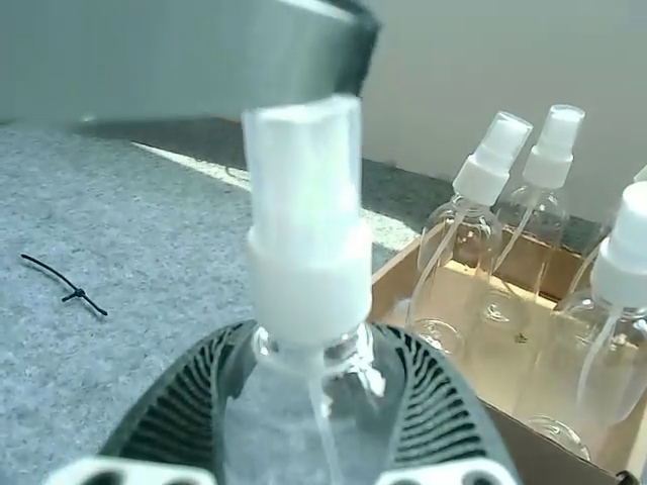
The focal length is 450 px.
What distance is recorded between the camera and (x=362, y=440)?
0.094 m

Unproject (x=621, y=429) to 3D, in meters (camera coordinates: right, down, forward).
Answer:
(0.135, 0.088, 0.214)

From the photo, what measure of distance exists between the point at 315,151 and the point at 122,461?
5.8 centimetres

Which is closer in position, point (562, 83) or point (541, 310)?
point (541, 310)

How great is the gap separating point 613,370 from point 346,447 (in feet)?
0.432

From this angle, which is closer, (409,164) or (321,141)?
(321,141)

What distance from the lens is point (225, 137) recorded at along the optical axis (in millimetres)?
571

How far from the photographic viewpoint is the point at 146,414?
0.082 metres

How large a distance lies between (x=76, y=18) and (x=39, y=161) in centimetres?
54.1

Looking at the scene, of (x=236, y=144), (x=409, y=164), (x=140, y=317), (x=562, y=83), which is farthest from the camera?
(x=236, y=144)

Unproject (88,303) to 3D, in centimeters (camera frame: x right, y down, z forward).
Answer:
(-16.7, 4.1, 31.1)

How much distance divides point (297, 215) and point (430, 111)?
0.417 m

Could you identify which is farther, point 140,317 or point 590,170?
point 590,170

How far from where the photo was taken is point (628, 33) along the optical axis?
0.346 metres

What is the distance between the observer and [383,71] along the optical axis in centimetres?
47.1

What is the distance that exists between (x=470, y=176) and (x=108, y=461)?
19.1 cm

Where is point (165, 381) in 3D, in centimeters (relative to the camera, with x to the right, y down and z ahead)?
(-3.4, 2.7, 9.0)

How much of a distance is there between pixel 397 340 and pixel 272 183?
0.162ft

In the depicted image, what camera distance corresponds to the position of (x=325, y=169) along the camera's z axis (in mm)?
78

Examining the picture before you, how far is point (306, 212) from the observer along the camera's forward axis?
0.081 metres

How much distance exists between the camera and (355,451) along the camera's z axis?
94 millimetres

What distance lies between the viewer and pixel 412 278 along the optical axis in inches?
12.63

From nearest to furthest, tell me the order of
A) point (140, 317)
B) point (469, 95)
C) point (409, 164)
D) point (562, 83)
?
point (140, 317)
point (562, 83)
point (469, 95)
point (409, 164)
